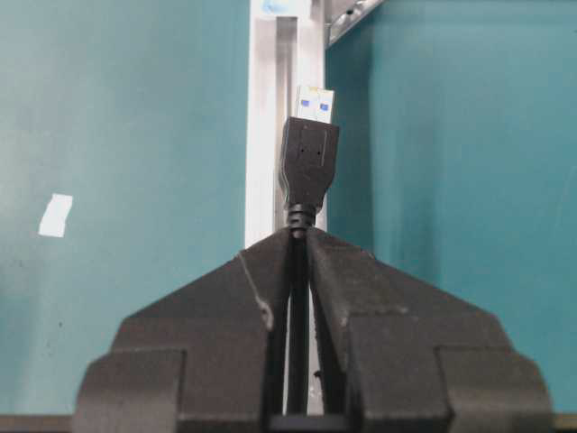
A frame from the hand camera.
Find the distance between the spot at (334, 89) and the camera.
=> Approx. 25.2 cm
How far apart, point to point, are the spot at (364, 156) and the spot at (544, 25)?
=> Approx. 10.1 cm
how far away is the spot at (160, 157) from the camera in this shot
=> Approx. 24.8 cm
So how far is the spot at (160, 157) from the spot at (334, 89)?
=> Approx. 8.0 cm
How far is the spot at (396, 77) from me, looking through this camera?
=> Approx. 25.4 cm
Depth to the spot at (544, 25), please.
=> Approx. 25.8 cm
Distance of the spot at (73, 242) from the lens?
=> Approx. 23.9 cm
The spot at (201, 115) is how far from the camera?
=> Approx. 25.2 cm
